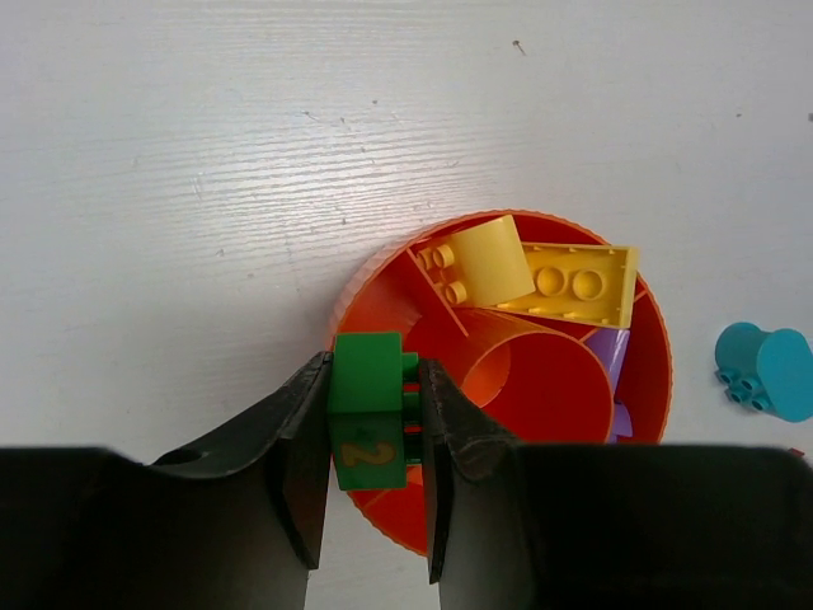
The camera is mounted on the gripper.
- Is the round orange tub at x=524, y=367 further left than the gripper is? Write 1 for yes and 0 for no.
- 0
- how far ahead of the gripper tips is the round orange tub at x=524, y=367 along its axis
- 2.2in
